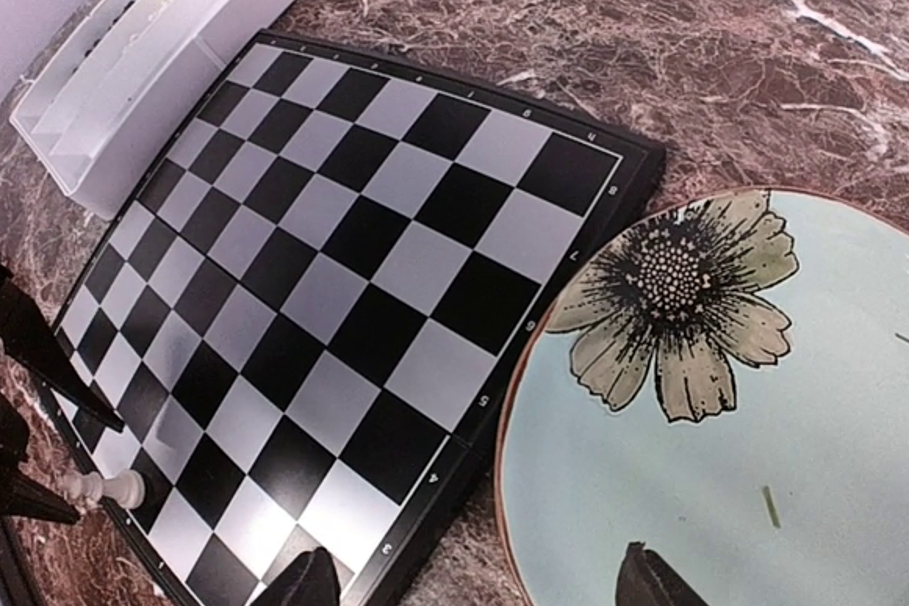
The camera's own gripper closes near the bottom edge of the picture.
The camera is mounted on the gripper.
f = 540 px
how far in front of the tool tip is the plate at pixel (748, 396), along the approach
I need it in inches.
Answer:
About 3.1 in.
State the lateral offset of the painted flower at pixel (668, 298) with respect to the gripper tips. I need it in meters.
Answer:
Right: 0.070 m.
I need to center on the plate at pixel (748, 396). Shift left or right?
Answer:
Right.
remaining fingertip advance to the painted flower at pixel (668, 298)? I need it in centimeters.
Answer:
About 10.9 cm.
